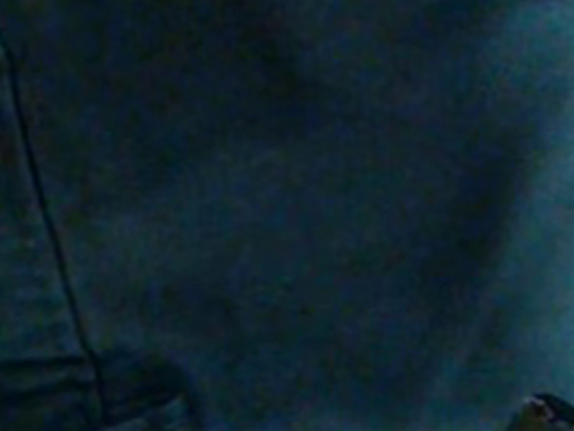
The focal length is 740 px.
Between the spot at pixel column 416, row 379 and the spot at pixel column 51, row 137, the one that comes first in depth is the spot at pixel column 51, row 137.
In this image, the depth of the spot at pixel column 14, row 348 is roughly 11.8 centimeters.
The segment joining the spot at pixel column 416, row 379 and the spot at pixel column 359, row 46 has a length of 6.0 centimeters.
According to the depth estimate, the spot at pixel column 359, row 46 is 12.9 centimeters from the camera.
